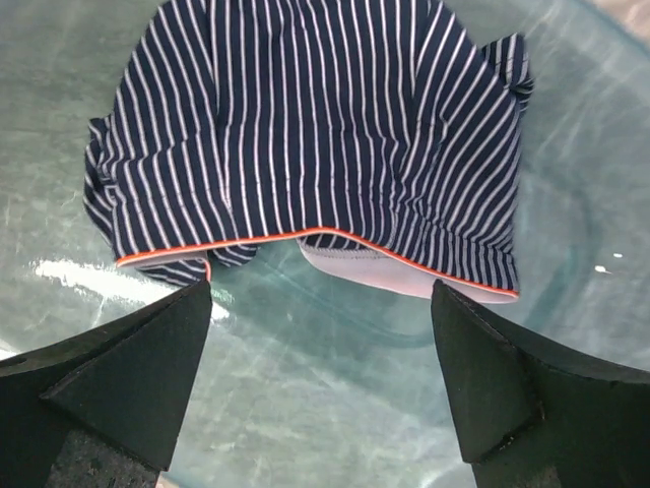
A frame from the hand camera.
What's the distance from the claw tips to the underwear at [316, 133]?
around 2.7 inches
